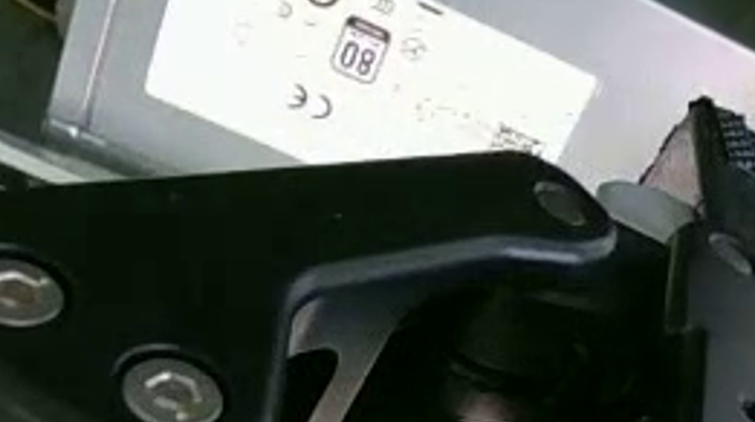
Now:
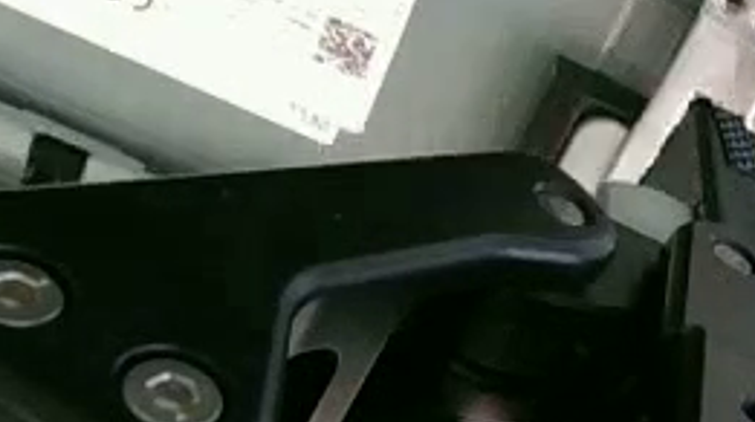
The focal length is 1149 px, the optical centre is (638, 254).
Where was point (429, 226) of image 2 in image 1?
on the gripper
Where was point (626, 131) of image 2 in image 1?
out of view
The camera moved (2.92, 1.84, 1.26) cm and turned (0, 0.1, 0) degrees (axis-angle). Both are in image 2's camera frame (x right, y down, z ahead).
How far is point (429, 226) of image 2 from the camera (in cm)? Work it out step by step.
In image 1: it moves with the camera, so can't triangulate
Estimated depth: about 10.2 cm
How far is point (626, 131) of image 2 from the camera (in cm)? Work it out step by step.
In image 1: out of view, so can't triangulate
Estimated depth: about 20.5 cm
